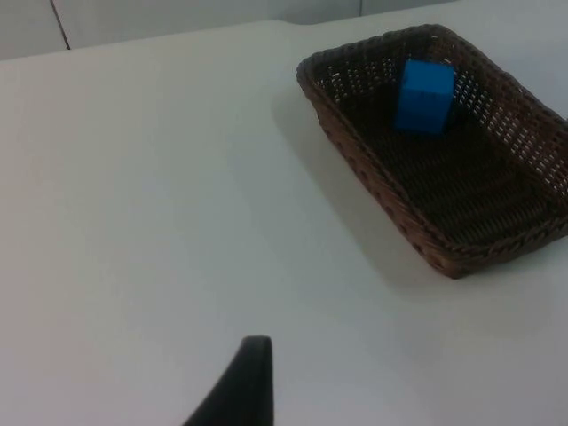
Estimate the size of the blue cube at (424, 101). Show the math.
Actual span ≈ 6.9 cm
Opposite edges: (420, 131), (431, 63)
Span in the image = √((431 − 420)² + (131 − 63)²) = 69 px
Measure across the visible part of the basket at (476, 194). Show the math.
Actual span ≈ 18.2 cm
Opposite edges: (373, 195), (517, 82)
Span in the image = √((517 − 373)² + (195 − 82)²) = 183 px
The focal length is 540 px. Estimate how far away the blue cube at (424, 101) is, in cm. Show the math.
Depth = focal length × actual span / span in the image = 540 × 6.9 / 69 = 54.0 cm
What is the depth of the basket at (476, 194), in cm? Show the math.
Depth = focal length × actual span / span in the image = 540 × 18.2 / 183 = 53.7 cm
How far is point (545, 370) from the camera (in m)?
0.416
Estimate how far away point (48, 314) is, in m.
0.454
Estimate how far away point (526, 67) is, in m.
0.670
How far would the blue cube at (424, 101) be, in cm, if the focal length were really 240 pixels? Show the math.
Depth = focal length × actual span / span in the image = 240 × 6.9 / 69 = 24.0 cm
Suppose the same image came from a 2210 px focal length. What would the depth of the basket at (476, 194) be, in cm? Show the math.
Depth = focal length × actual span / span in the image = 2210 × 18.2 / 183 = 219.8 cm
